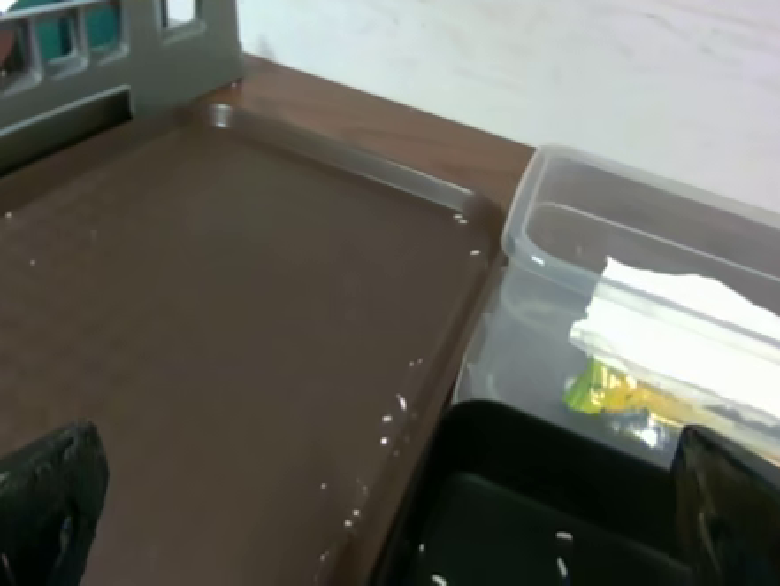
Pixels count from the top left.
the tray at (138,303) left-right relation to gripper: left
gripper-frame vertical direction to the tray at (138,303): down
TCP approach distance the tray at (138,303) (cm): 20
